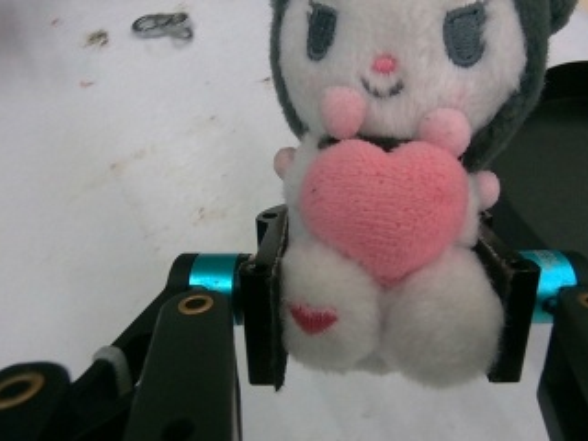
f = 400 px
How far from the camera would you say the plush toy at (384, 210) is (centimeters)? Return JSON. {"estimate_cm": 6.9}
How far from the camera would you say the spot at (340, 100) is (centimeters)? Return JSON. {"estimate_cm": 7.5}
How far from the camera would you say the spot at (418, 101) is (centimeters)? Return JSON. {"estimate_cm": 7.3}
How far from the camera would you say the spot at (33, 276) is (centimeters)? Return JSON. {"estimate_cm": 23.1}
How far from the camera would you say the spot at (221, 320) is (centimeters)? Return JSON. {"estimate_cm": 6.7}
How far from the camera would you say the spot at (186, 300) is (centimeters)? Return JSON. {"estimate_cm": 7.4}
